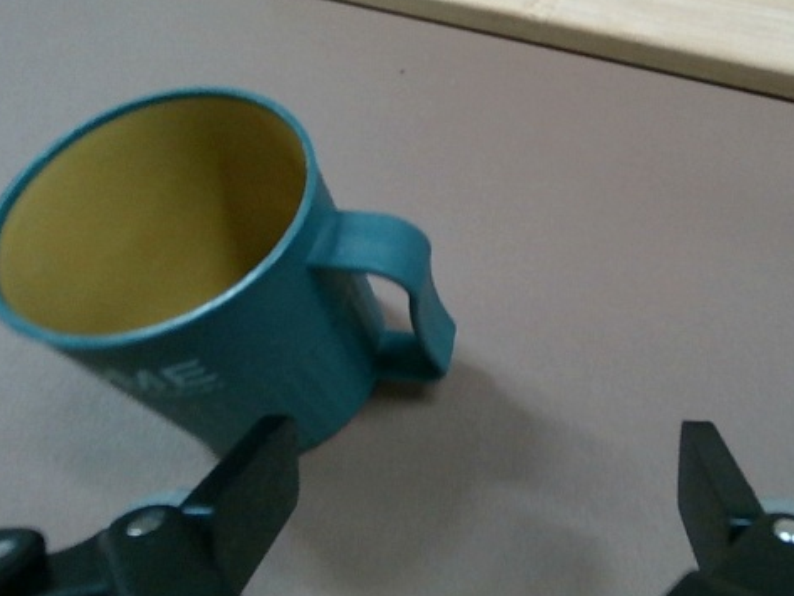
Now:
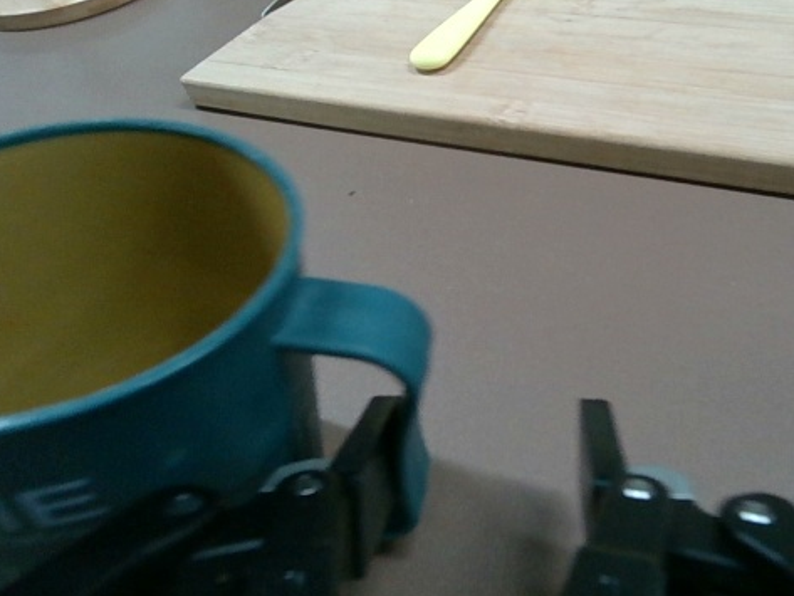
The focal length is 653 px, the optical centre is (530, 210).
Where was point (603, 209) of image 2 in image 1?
[613, 97]
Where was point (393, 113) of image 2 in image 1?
[437, 1]
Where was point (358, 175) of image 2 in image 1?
[407, 55]
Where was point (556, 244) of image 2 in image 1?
[572, 125]
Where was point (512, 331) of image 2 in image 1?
[533, 193]
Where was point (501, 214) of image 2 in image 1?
[527, 97]
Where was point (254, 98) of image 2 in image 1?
out of view
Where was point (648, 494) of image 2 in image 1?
on the gripper
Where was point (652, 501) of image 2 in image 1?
on the gripper
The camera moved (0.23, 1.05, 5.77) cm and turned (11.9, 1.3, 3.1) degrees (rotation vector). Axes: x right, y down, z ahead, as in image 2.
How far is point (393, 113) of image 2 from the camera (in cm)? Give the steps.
Same point in image 1: (437, 1)
Lens distortion: small
With the camera's turn undone = (437, 1) rotated by (-11.9, -1.3, -3.1) degrees = (419, 148)
Disparity in y = 148 − 113 = 35 px
Pixels from centre = 148 − 210 = -62 px
Depth = (focal length × move down − pixels from centre × move ahead) / disparity = (653 × 1.05 − (-62) × 5.77) / 35 = (685.65 − (-357.74)) / 35 = 1043.39 / 35 = 29.8 cm
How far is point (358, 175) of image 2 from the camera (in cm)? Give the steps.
Same point in image 1: (407, 55)
Lens distortion: small
With the camera's turn undone = (407, 55) rotated by (-11.9, -1.3, -3.1) degrees = (391, 200)
Disparity in x = 391 − 358 = 33 px
Pixels from centre = 391 − 530 = -139 px
Depth = (focal length × move right − pixels from centre × move ahead) / disparity = (653 × 0.23 − (-139) × 5.77) / 33 = (150.19 − (-802.03)) / 33 = 952.22 / 33 = 28.9 cm
